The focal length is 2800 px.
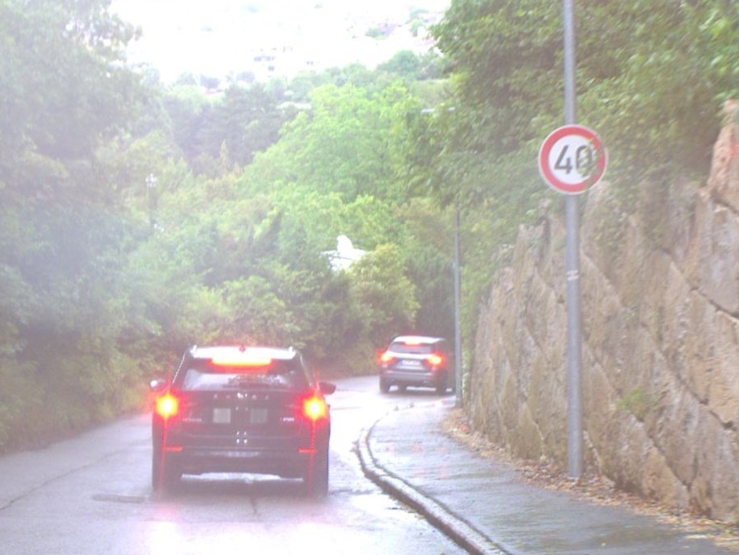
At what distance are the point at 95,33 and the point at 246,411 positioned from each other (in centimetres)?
2009

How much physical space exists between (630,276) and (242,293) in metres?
52.4

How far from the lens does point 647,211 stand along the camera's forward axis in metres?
23.1

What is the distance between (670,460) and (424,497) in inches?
166

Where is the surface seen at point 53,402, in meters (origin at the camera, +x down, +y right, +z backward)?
(1.84, -4.70, -41.41)

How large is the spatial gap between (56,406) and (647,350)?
19311 millimetres

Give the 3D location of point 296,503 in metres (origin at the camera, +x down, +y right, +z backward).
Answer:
(1.97, -0.64, -24.51)

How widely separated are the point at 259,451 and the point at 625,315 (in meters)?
3.67

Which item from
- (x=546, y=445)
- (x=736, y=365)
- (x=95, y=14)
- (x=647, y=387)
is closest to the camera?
(x=736, y=365)

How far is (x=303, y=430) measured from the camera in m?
26.4

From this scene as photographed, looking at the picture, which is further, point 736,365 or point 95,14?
point 95,14

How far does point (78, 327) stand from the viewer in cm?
4679

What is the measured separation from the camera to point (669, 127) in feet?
73.1

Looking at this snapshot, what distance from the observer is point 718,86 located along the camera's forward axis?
21085mm

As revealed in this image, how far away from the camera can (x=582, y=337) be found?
96.8 feet

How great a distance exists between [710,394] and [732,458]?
152 cm

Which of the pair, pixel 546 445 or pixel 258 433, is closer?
pixel 258 433

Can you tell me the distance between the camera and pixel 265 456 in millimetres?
26436

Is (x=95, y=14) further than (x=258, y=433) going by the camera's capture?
Yes

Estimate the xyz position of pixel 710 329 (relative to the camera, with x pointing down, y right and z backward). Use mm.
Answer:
(387, 2515, -20760)

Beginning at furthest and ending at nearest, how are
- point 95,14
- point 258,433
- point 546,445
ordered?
point 95,14
point 546,445
point 258,433

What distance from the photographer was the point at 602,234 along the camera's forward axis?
28.4 m

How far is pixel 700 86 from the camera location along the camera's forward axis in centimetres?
2112
